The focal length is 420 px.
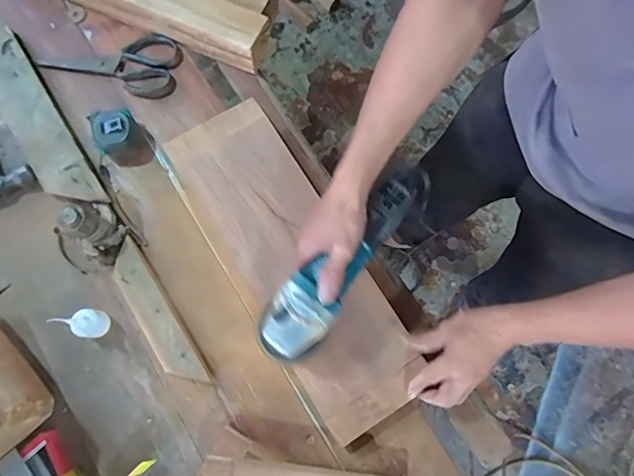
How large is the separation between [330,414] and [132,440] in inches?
10.22

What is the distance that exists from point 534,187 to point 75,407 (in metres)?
0.693

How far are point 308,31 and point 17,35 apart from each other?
1.034 metres

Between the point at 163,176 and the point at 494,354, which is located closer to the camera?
the point at 494,354

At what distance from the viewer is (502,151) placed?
24.96 inches

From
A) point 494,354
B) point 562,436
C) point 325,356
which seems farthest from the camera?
point 562,436

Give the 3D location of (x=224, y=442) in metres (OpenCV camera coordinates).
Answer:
(-0.120, 0.265, 0.543)

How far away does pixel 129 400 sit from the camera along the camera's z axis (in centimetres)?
56.0

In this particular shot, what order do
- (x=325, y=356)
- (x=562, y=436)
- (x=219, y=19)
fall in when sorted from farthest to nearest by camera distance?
(x=562, y=436) → (x=219, y=19) → (x=325, y=356)

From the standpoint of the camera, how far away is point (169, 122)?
65.5cm

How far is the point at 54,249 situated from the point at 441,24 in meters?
0.591

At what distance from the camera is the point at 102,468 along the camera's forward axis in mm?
538

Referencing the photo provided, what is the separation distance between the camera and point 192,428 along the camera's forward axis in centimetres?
54.9

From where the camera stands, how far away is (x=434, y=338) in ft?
1.709

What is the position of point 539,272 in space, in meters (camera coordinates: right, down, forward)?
(0.384, 0.059, 0.721)

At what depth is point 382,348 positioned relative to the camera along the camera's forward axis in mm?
553

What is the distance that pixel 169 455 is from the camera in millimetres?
542

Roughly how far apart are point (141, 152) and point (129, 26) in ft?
0.744

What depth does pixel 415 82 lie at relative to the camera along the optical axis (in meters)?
0.418

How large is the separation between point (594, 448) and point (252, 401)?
118.1 centimetres

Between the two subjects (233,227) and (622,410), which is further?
(622,410)

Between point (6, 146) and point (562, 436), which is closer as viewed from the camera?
point (6, 146)

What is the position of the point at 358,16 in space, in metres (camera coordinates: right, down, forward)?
(0.149, -0.799, 1.510)
